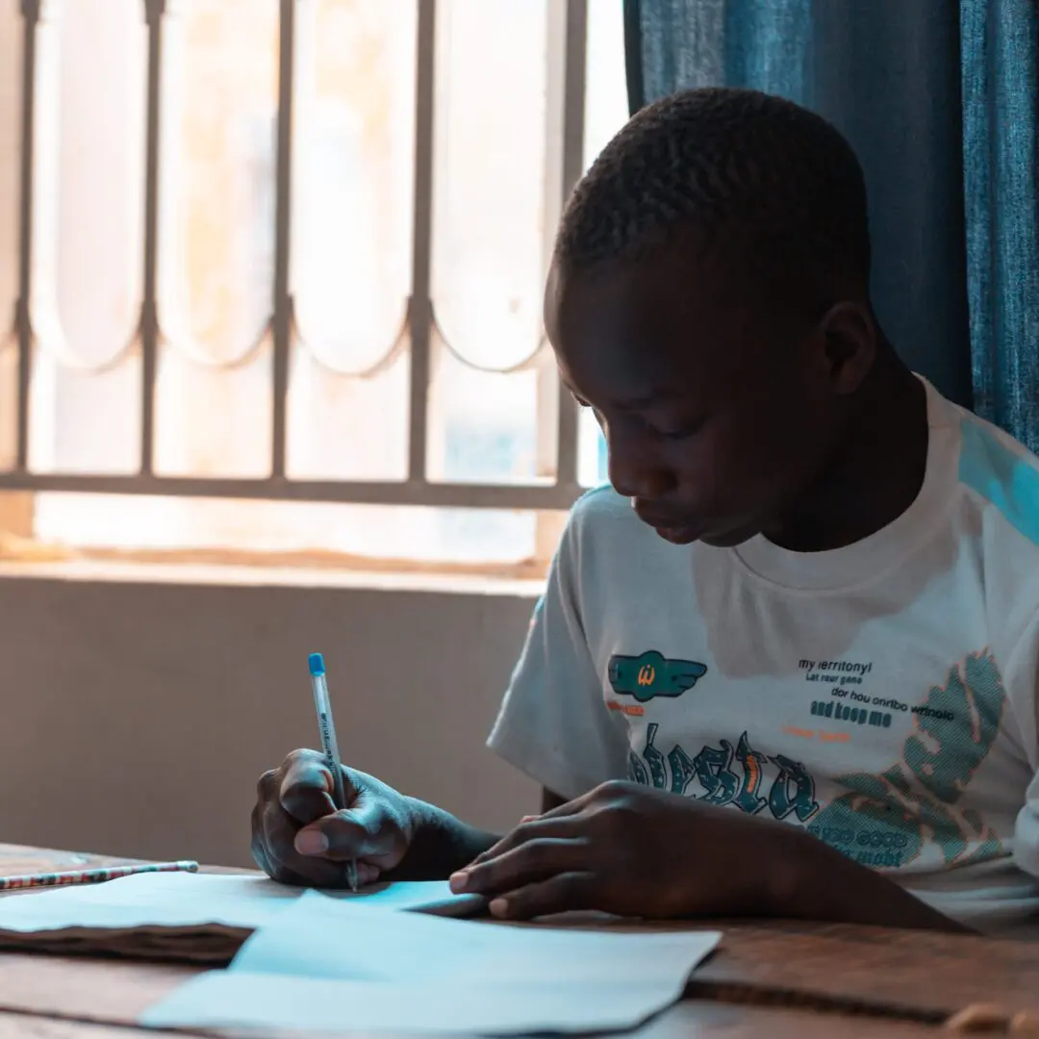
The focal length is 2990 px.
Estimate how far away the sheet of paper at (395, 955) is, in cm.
133.8
